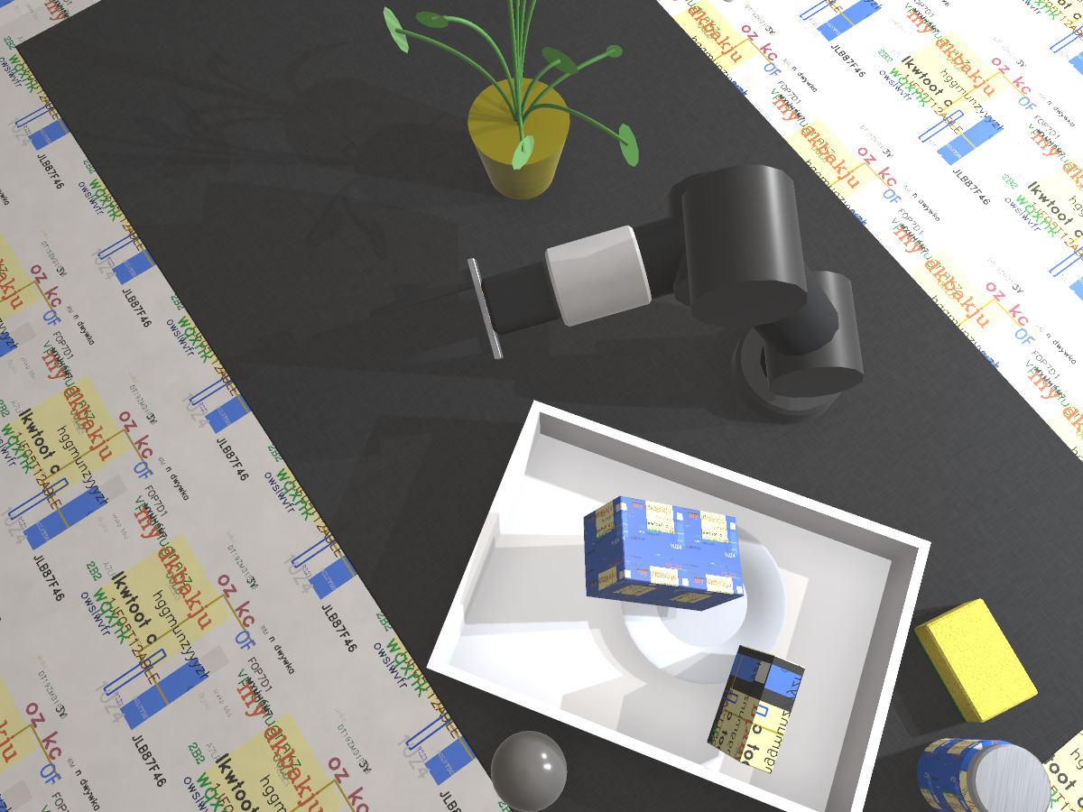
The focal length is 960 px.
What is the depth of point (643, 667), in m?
0.895
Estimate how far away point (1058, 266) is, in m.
1.739
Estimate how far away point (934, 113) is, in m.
1.842
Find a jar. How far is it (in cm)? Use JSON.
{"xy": [982, 777], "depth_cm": 75.4}
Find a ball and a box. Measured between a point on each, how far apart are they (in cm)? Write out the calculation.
Ball: at (529, 771), depth ≈ 80.7 cm
Box: at (755, 707), depth ≈ 79.8 cm
Offset across the image ≈ 19.7 cm
Depth offset = 80.7 − 79.8 = 0.9 cm
Total distance = √(offset across the image² + depth offset²) = √(19.7² + 0.9²) = 19.7 cm
